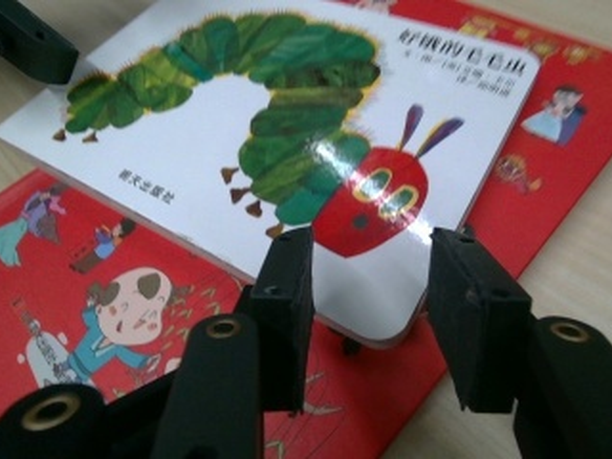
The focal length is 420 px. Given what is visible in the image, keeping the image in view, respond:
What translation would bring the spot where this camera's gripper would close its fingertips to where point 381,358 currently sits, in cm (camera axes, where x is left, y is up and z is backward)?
(-0.5, -2.9, -0.1)

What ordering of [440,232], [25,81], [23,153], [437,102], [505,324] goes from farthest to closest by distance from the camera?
[25,81] → [23,153] → [437,102] → [440,232] → [505,324]

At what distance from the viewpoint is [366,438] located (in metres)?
0.104

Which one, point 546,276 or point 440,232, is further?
point 546,276

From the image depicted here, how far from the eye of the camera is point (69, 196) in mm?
170

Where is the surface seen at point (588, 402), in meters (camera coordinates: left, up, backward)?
(-0.033, -0.020, -0.046)

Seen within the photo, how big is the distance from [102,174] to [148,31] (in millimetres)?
84

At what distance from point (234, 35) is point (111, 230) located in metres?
0.098

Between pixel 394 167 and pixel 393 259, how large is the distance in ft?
0.105

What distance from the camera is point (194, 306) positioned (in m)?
0.133

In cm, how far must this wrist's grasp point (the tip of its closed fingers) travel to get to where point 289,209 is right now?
2.5

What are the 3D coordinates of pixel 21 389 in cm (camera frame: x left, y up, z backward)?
(8.5, -4.8, -12.9)

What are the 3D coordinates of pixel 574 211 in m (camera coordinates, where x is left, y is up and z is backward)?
(-0.093, 0.006, -0.138)

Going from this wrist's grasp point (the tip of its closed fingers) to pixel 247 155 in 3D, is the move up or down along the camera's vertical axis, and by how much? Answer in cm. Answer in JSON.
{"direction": "up", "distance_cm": 3.1}

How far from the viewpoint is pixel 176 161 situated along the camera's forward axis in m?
0.147

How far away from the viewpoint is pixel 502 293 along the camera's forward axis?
6.3 centimetres

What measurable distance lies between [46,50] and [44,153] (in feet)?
0.124

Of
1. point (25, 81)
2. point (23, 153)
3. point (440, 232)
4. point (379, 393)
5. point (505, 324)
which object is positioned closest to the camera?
point (505, 324)

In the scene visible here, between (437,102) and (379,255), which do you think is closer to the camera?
(379,255)

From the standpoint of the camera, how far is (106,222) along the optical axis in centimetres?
15.9

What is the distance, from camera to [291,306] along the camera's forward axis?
6.7cm

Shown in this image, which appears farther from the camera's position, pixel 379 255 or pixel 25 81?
pixel 25 81

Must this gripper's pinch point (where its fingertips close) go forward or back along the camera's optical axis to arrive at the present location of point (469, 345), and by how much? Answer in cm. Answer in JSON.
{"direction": "back", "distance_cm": 4.4}

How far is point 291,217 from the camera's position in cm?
12.0

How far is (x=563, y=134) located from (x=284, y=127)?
0.099 metres

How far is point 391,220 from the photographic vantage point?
0.111m

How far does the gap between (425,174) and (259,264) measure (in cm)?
5.4
